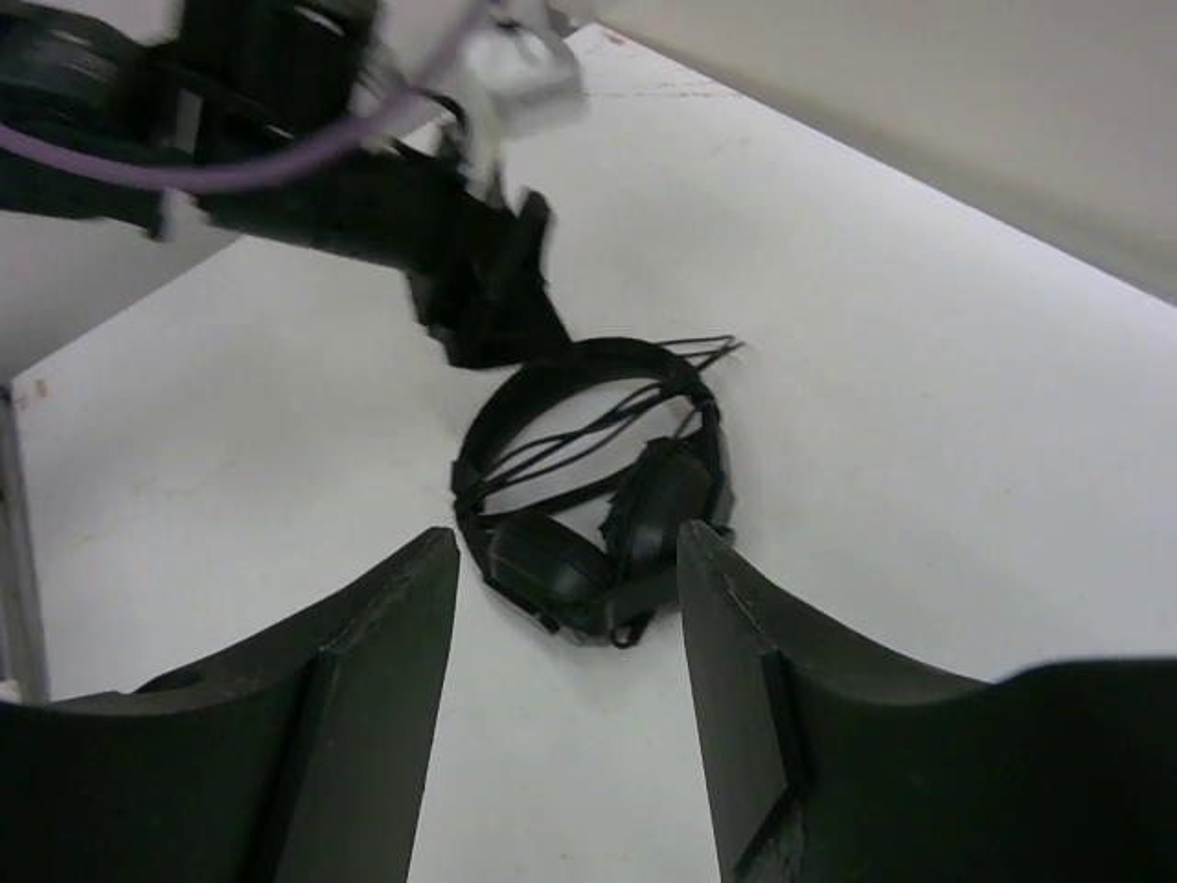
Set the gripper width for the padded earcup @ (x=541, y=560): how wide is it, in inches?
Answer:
1.6
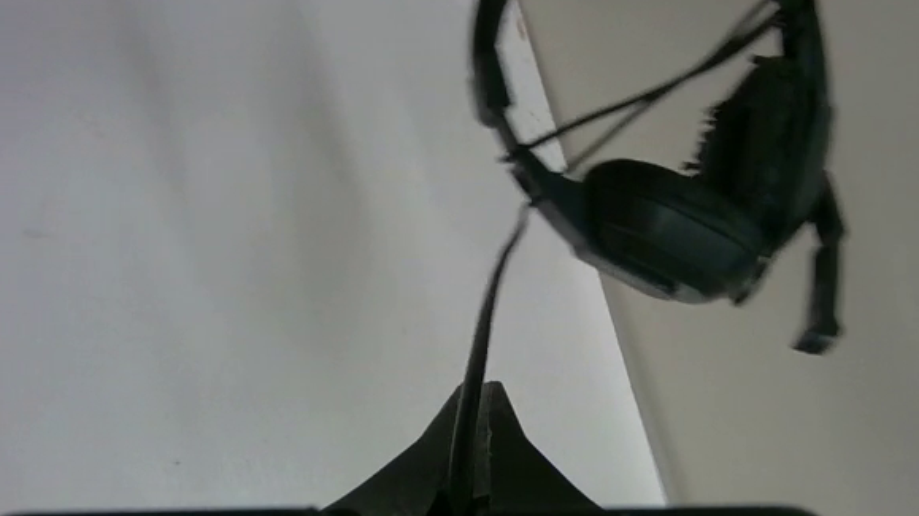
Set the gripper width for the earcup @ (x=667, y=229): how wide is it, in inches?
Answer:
1.9
